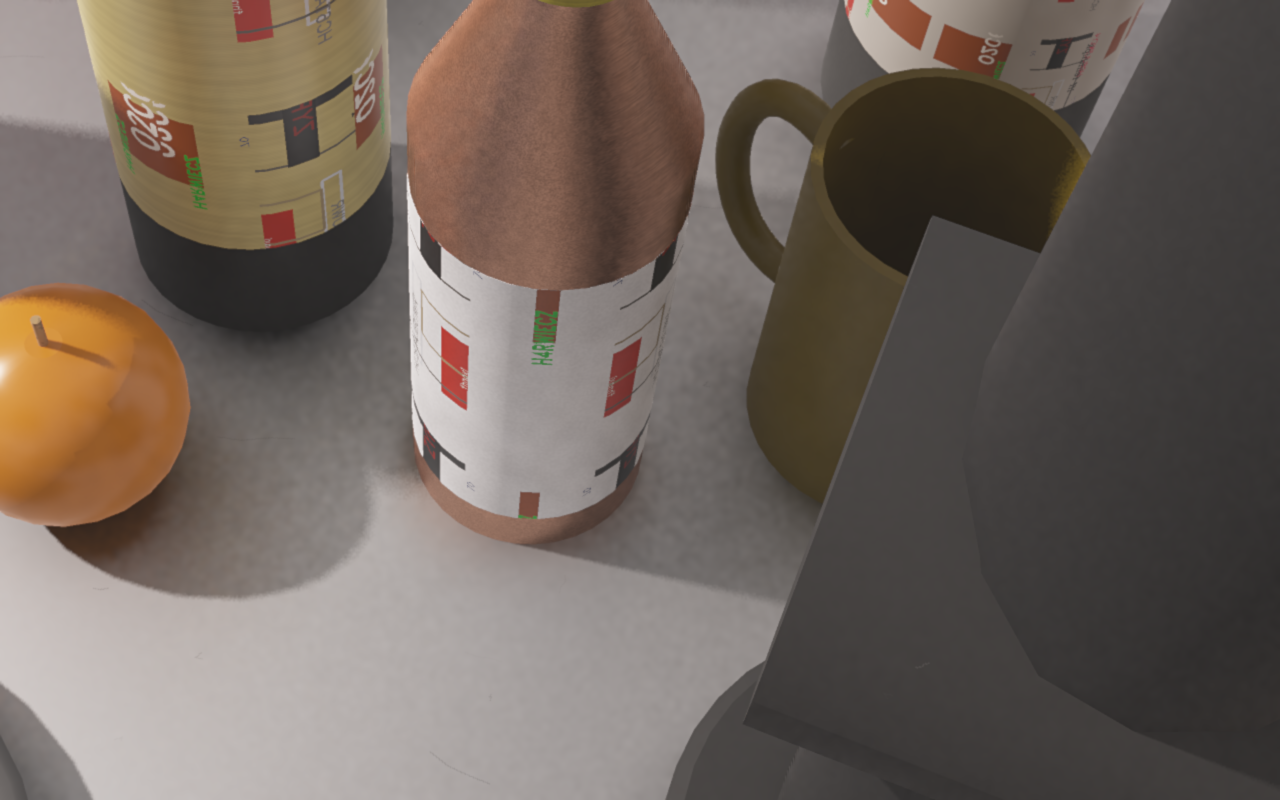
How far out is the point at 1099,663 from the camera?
0.240 m

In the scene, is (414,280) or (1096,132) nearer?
(414,280)

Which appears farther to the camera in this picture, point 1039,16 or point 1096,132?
point 1096,132

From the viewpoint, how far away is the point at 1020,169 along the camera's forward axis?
0.466 metres

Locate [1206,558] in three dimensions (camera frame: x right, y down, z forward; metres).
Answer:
(0.063, 0.018, 0.201)

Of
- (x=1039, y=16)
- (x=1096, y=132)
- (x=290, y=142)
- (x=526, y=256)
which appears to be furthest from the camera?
(x=1096, y=132)

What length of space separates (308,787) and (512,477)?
9.3 cm

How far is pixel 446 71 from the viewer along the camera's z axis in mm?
369

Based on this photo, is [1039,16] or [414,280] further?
[1039,16]

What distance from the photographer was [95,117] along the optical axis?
0.552m

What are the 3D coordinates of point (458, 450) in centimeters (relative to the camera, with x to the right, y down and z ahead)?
(-4.6, 1.3, 45.8)

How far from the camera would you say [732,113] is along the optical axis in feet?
1.584

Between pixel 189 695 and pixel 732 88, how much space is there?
261 mm

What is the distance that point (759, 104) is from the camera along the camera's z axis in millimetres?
471

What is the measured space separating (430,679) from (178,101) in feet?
0.522

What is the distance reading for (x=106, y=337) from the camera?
44.6cm

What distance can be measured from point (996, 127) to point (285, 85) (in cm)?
18.0

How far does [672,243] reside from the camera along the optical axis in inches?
15.68

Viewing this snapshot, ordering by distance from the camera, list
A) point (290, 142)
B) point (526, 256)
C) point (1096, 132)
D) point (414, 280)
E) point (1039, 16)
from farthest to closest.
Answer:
point (1096, 132) → point (1039, 16) → point (290, 142) → point (414, 280) → point (526, 256)

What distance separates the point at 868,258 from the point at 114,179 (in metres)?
0.247

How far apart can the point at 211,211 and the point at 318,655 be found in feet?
0.392

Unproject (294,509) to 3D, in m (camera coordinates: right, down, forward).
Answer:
(-0.094, 0.030, 0.488)

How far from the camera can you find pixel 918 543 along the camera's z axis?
0.253 meters
